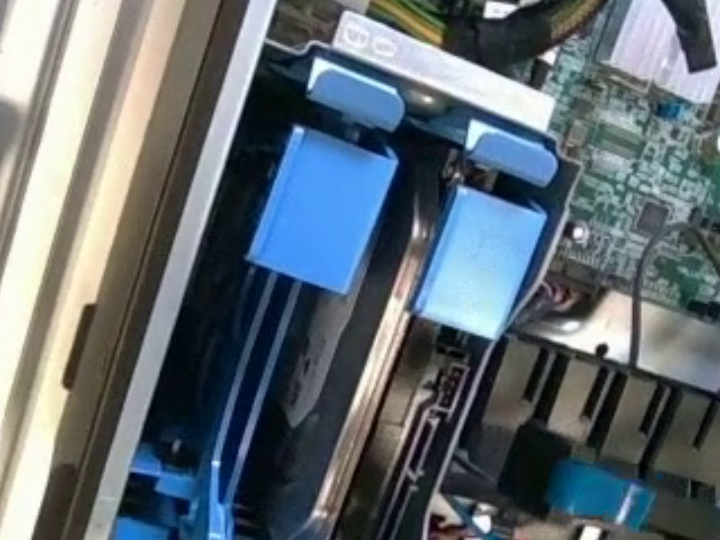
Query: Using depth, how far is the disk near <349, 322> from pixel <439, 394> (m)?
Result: About 0.027 meters.
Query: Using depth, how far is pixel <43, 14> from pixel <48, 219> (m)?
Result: About 0.064 meters.
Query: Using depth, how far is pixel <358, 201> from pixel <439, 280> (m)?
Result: About 0.021 meters.
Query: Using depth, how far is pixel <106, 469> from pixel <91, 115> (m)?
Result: About 0.176 meters.
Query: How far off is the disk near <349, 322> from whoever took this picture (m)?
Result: About 0.190 meters.
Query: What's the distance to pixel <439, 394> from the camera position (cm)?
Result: About 17.5 centimeters.
